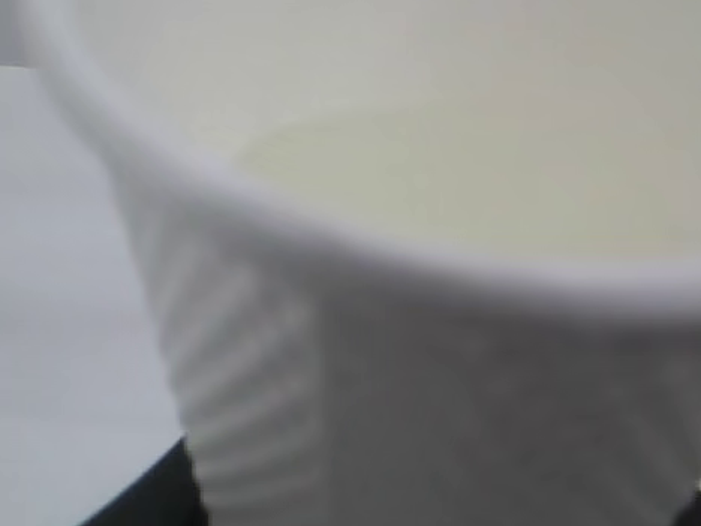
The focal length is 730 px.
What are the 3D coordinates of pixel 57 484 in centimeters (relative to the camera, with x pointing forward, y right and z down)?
(29.5, -11.3, 8.6)

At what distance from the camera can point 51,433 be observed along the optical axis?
1.039ft

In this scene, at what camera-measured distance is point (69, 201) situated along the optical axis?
467mm

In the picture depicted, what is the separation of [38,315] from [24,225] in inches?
3.42

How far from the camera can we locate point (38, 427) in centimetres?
31.9

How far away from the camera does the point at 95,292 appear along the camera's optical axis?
1.295 feet

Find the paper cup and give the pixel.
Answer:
(441, 378)

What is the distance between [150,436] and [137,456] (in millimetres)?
11

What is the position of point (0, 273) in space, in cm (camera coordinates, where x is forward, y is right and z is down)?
(40.7, -18.5, 0.6)

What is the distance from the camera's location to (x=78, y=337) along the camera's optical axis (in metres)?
0.366

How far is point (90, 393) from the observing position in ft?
1.101

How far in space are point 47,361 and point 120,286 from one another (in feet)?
0.202

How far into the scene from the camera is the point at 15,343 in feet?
1.187

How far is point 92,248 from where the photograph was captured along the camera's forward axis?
42.6 centimetres

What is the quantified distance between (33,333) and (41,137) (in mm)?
216
